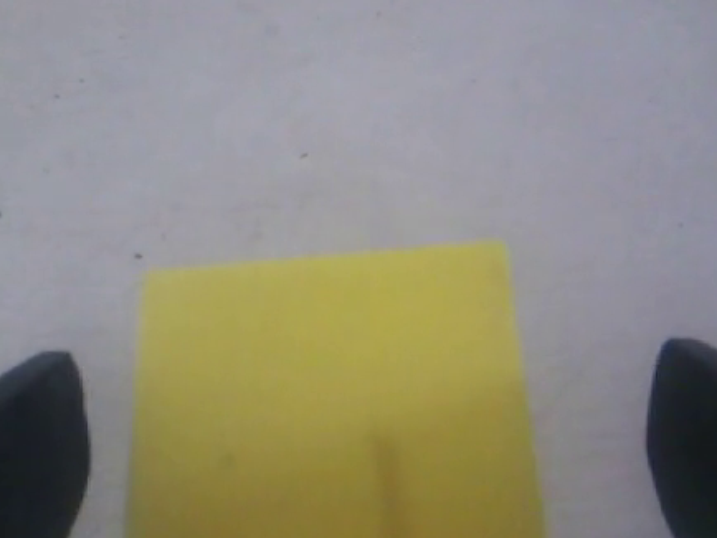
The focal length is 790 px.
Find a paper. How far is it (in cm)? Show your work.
Position in the image: (334, 500)
Edges: (132, 449), (531, 449)
Apparent span = 531 - 132 = 399 px
Actual span ~ 5.9 cm
Distance from the camera = focal length * actual span / apparent span = 790 * 5.9 / 399 = 11.7 cm
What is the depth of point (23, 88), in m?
0.22
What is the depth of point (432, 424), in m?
0.12
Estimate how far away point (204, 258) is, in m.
0.20
